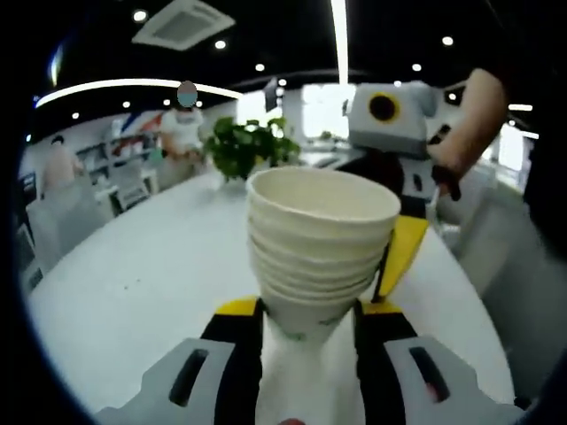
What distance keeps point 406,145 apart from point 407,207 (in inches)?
2.19

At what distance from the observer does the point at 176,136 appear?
112.6 centimetres

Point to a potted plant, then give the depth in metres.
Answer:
(248,146), 0.586 metres

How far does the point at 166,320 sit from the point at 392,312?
0.279m

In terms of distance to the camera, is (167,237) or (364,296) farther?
(167,237)

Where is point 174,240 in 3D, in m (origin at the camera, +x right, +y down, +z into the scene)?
(-0.314, 0.057, 0.387)

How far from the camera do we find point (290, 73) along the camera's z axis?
3.683 meters

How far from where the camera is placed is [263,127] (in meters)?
0.623

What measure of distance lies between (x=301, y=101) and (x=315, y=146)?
2.364m

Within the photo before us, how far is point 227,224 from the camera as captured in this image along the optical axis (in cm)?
45.8

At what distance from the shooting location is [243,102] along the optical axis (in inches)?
183.13

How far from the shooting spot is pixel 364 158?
160 millimetres

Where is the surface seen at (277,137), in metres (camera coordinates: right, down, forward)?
(-0.092, -0.301, 0.663)

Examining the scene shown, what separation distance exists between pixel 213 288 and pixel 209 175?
1.070 meters

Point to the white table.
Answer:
(133, 266)

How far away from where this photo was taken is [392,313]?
7.9cm

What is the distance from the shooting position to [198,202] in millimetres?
642

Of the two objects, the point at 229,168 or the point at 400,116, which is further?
the point at 229,168

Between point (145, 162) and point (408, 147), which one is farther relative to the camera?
point (145, 162)
